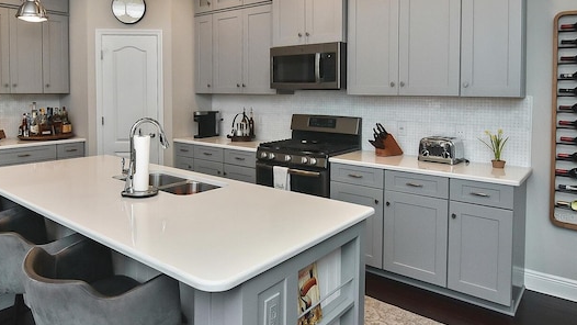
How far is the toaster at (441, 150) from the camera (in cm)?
369.5
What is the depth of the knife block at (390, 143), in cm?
405.1
